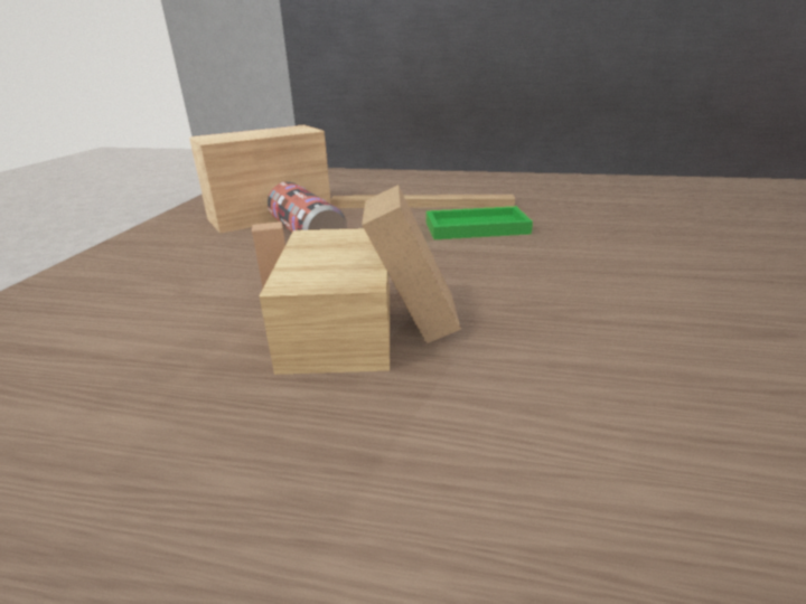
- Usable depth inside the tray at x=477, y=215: 1.0 cm
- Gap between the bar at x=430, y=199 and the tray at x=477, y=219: 4.8 cm
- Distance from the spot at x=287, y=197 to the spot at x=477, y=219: 23.6 cm
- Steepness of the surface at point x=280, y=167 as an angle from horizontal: 90°
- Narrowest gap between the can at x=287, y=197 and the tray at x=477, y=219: 10.0 cm
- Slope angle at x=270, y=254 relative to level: 90°
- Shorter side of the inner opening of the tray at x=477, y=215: 5.0 cm
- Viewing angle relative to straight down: 61°
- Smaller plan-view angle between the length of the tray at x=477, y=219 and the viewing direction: 85°
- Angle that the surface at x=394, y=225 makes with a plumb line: 0°
